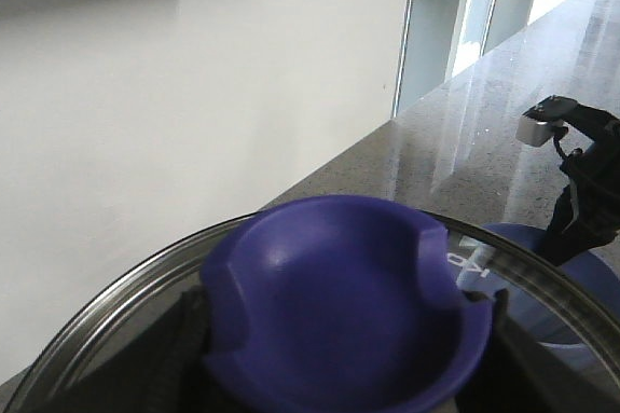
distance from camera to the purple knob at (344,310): 10 centimetres
